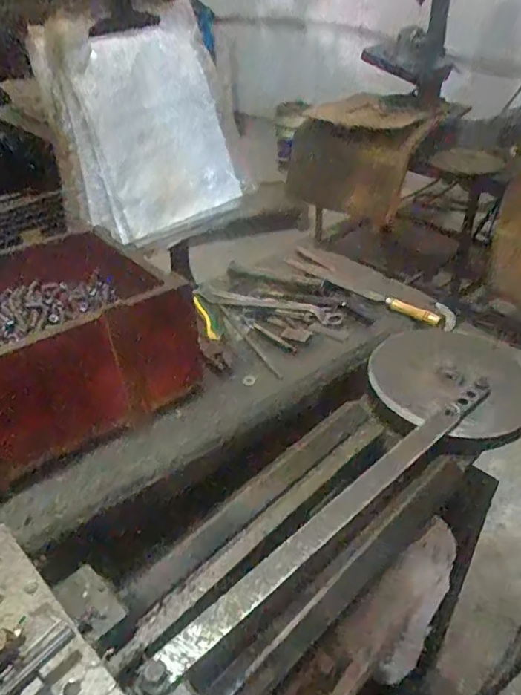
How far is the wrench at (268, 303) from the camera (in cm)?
85.8
